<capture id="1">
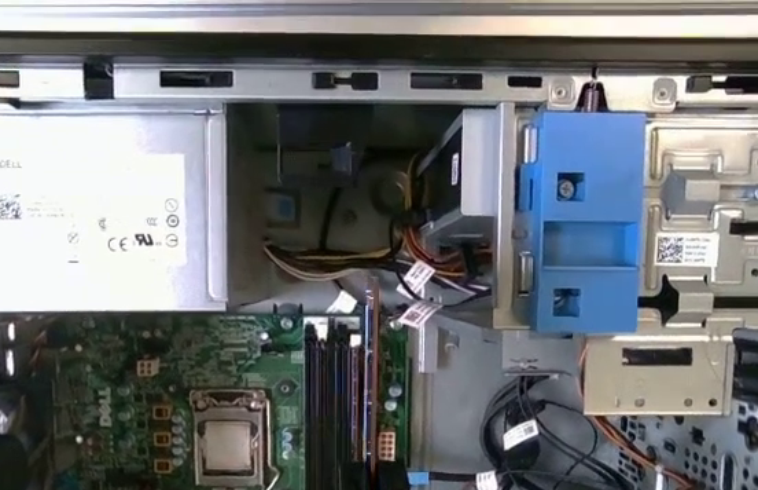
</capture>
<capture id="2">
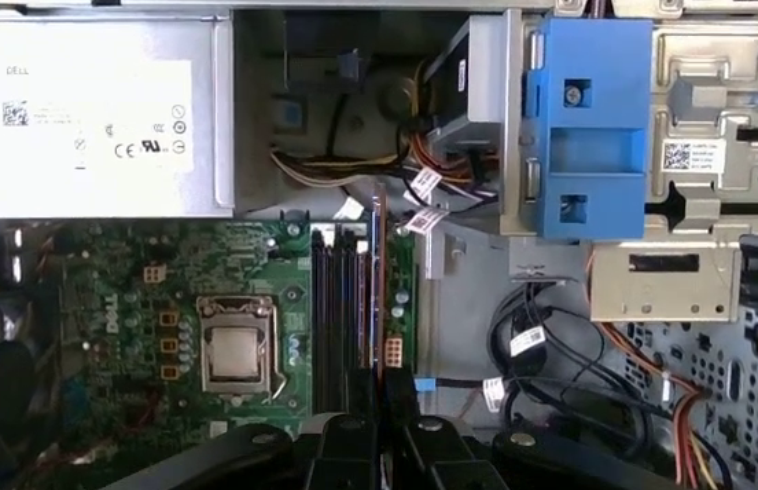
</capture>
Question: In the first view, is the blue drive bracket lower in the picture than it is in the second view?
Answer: yes

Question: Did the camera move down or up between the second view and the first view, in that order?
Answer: up

